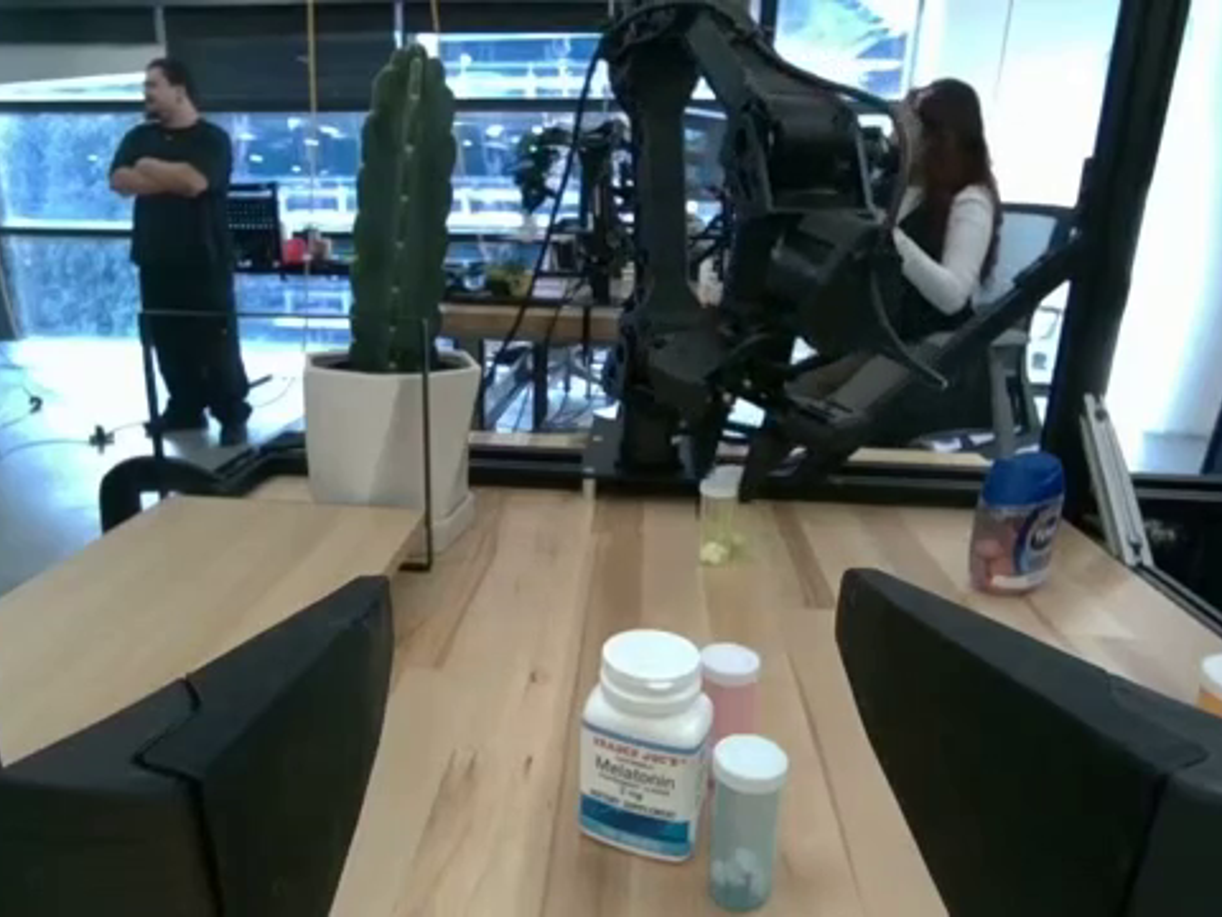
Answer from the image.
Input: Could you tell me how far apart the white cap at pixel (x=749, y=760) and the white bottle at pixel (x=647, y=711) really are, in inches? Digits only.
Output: 1.6
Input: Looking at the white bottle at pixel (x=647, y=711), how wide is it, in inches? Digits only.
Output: 1.9
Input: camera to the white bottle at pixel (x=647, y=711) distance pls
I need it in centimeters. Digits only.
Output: 31.3
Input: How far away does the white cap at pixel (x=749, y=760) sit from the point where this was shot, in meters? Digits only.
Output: 0.298
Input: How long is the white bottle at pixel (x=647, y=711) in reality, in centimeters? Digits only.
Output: 8.9
